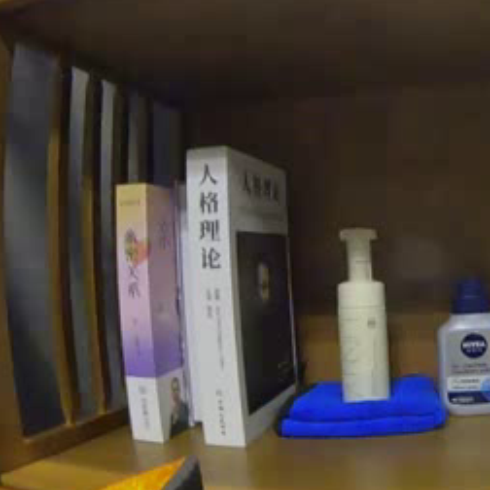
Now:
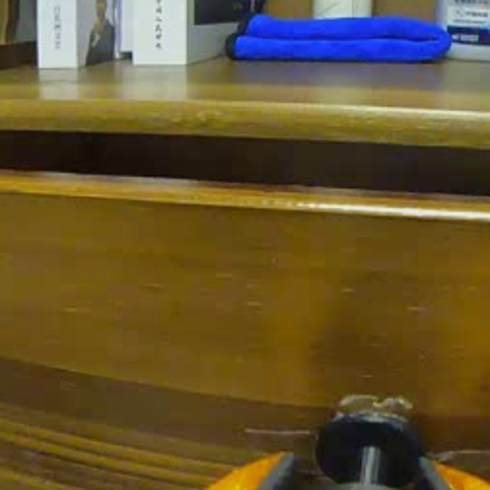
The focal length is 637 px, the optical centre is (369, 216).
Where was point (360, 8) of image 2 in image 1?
[379, 383]
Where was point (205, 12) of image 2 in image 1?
[256, 398]
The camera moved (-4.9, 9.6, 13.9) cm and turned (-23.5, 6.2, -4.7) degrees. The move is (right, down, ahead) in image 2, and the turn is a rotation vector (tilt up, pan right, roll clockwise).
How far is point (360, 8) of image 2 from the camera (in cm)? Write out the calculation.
In image 1: (379, 383)
Lens distortion: too large to triangulate
Depth by eye ≈ 42.0 cm
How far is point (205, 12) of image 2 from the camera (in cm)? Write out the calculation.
In image 1: (256, 398)
Lens distortion: too large to triangulate
Depth by eye ≈ 36.4 cm
